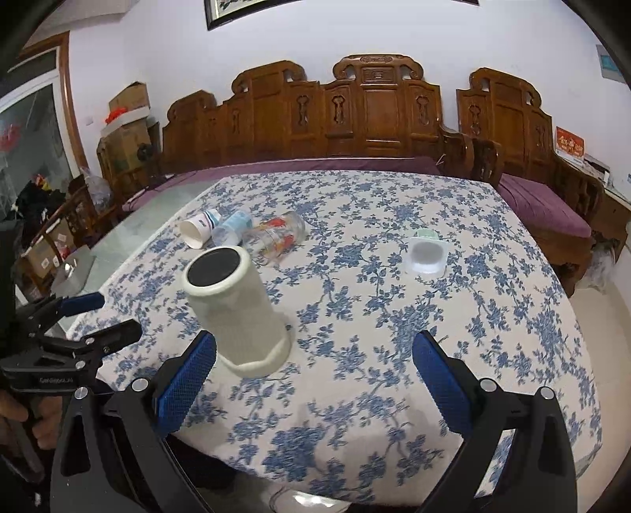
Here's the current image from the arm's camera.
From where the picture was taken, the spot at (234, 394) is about 0.241 m away.
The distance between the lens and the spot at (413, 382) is 0.229 m.
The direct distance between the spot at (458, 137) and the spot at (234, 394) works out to 1.023 m.
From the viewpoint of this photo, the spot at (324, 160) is 1.259 m away.
